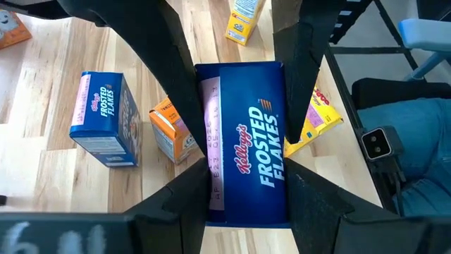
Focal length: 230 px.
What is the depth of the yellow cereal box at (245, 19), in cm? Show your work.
Real size ~ 4.7 cm
Edges: (231, 14), (256, 23)
Apparent size = sqrt((256 - 231)**2 + (23 - 14)**2) = 27 px
Distance from the camera = focal length * real size / apparent size = 230 * 4.7 / 27 = 40.0 cm
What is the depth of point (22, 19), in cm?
38.8
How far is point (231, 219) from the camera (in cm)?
9.0
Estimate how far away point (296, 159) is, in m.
0.37
